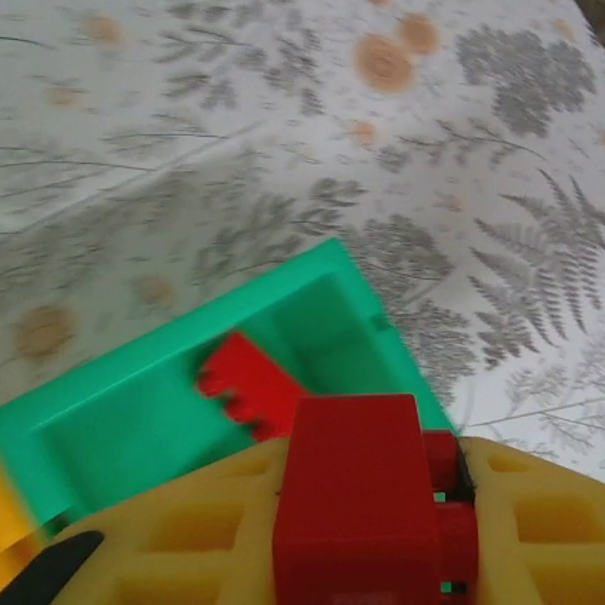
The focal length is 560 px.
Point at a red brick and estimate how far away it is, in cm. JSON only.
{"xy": [348, 491], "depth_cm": 7.0}
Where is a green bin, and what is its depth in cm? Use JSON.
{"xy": [161, 420], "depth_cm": 22.7}
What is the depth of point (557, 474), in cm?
7.6
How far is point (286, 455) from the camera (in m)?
0.08
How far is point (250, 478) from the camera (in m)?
0.08
